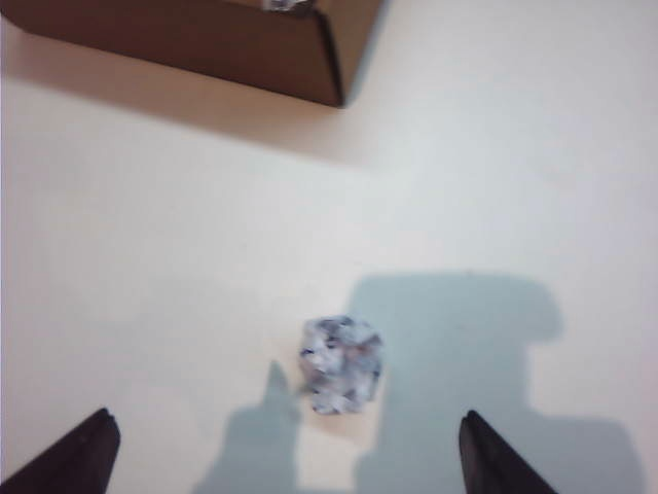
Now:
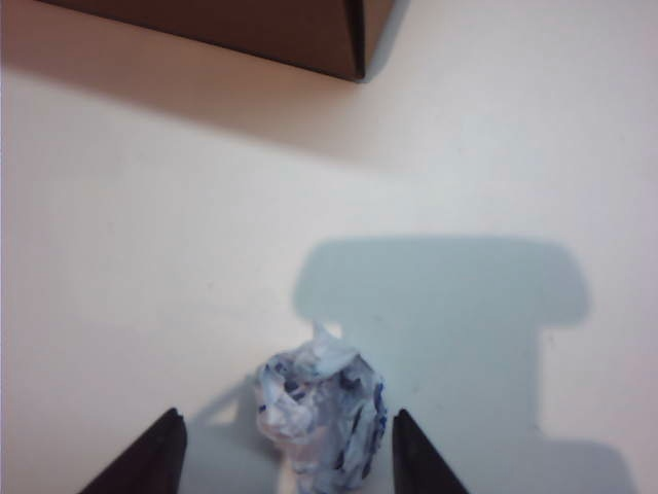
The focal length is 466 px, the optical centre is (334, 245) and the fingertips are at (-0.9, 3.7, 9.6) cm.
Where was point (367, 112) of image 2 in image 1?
[345, 128]
